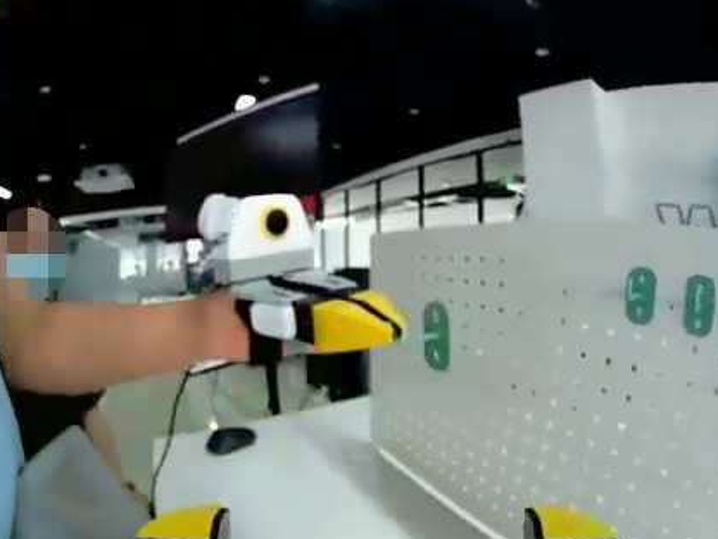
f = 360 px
So how far away from us is pixel (259, 85) in this picture in cm? Leave out the unit.
Answer:
285.2
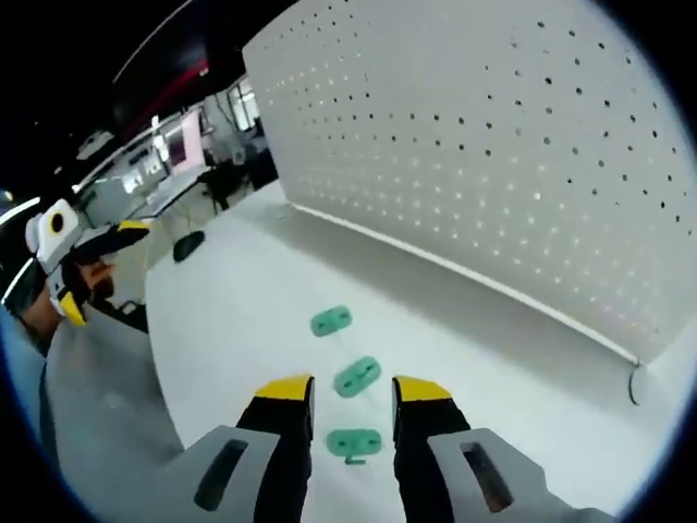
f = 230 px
So how far away from us is the pegboard near (490, 153) in this picture in cm? Leave out the unit.
Answer:
15.4
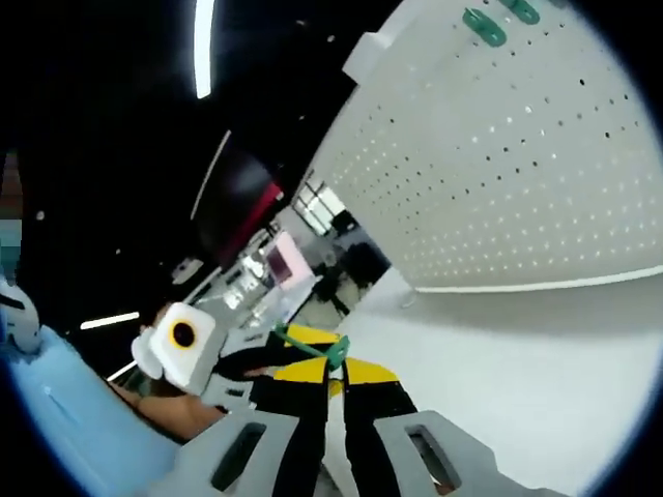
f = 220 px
So how far away from us is pixel (198, 271) in this picture in cm? Leave out the unit.
Answer:
498.2
